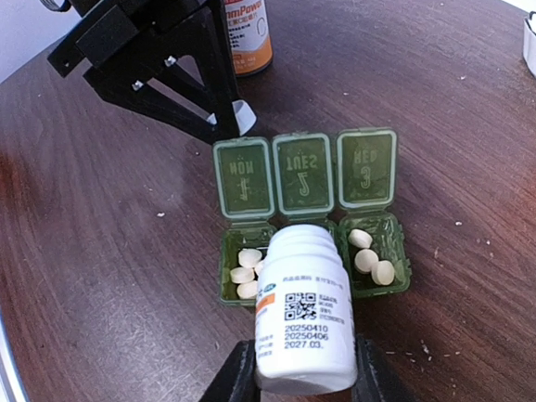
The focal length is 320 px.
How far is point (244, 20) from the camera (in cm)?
21.7
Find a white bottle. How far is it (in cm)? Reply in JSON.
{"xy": [303, 304], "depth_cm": 8.6}
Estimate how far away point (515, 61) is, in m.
0.263
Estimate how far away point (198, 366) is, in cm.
13.3
